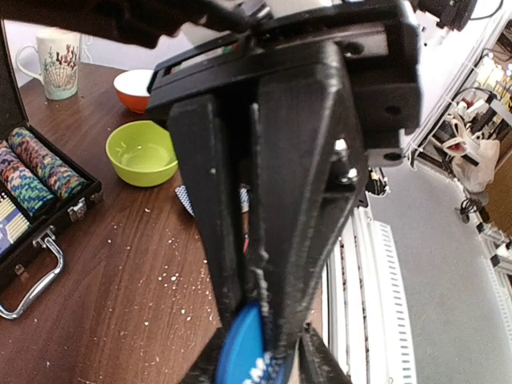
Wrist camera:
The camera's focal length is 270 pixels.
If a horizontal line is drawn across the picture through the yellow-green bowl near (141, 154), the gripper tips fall below it.
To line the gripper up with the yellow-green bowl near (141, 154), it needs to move 190mm to the left.
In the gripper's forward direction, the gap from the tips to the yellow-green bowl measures 301mm.
